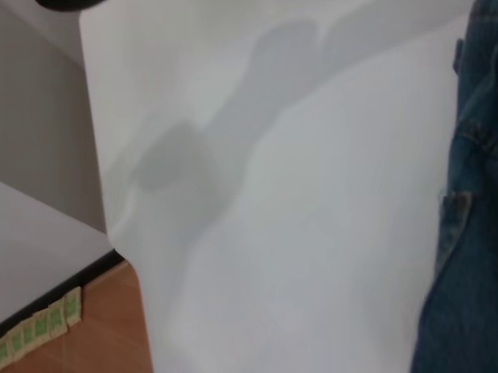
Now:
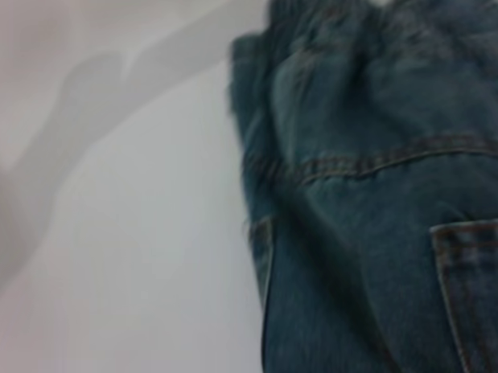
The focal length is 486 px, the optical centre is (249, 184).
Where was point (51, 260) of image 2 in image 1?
[237, 219]
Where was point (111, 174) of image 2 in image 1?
[296, 143]
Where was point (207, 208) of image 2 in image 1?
[402, 187]
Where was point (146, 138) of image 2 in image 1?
[332, 109]
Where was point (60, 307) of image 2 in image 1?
[247, 265]
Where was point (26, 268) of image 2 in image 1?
[213, 224]
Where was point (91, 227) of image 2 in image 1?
[276, 192]
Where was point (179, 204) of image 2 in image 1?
[370, 180]
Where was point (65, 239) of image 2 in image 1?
[251, 201]
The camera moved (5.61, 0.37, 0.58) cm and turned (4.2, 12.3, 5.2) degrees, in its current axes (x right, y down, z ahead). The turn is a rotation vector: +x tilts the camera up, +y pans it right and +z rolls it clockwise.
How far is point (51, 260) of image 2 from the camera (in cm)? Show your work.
In image 1: (237, 219)
Lens distortion: small
Without the rotation = (237, 219) rotated by (-4.2, -12.3, -5.2) degrees = (135, 263)
Disparity in x = 135 - 51 = 84 px
Pixels from centre = 135 - 249 = -114 px
Depth = (focal length * move right - pixels from centre * move ahead) / disparity = (486 * 5.61 - (-114) * 0.58) / 84 = (2726.46 - (-66.12)) / 84 = 2792.58 / 84 = 33.2 cm
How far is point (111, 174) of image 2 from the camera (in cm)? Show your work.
In image 1: (296, 143)
Lens distortion: small
Without the rotation = (296, 143) rotated by (-4.2, -12.3, -5.2) degrees = (189, 179)
Disparity in x = 189 - 111 = 78 px
Pixels from centre = 189 - 249 = -60 px
Depth = (focal length * move right - pixels from centre * move ahead) / disparity = (486 * 5.61 - (-60) * 0.58) / 78 = (2726.46 - (-34.8)) / 78 = 2761.26 / 78 = 35.4 cm
